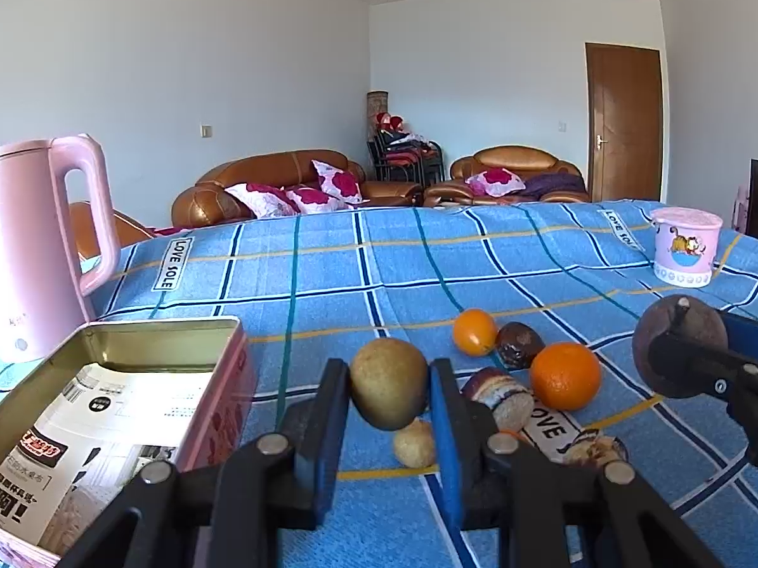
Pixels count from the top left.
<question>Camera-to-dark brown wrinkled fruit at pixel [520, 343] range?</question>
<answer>258 millimetres</answer>
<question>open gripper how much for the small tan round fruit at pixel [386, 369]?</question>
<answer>21 millimetres</answer>
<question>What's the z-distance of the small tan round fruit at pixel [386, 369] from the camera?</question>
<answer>109 millimetres</answer>
